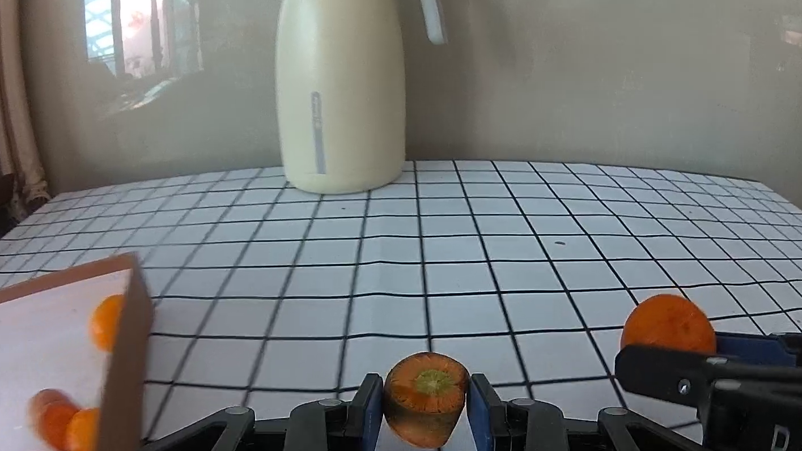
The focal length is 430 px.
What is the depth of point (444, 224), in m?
0.353
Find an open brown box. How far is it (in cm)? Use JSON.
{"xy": [123, 361], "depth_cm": 16.3}
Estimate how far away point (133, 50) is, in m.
0.412
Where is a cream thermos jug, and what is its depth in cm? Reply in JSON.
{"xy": [340, 78], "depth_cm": 34.6}
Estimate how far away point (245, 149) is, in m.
0.506
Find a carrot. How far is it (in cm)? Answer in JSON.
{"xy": [424, 405], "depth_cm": 13.3}
